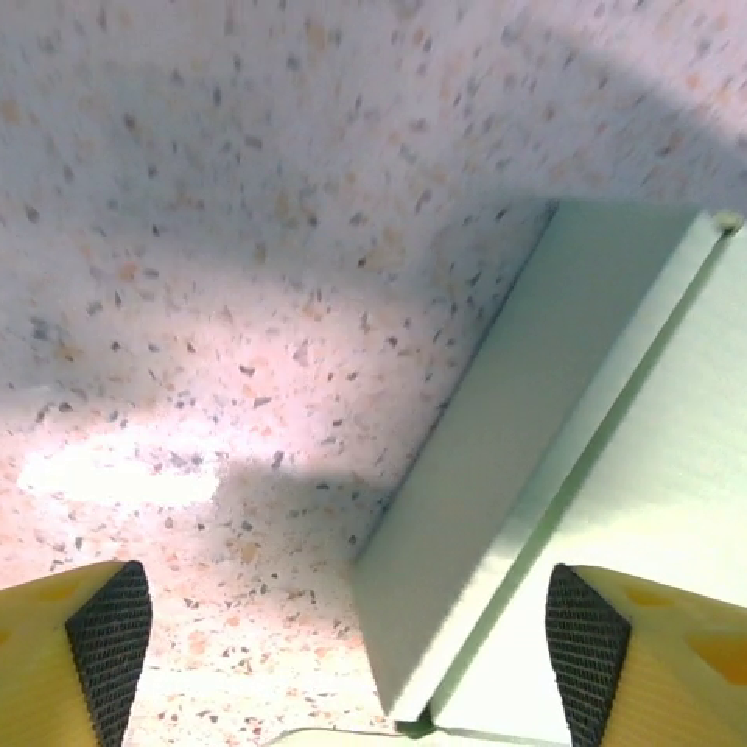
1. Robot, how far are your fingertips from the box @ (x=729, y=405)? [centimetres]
7.3 centimetres, roughly.
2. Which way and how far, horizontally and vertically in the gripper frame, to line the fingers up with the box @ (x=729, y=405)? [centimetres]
Go 6.6 centimetres right and 2.1 centimetres up.
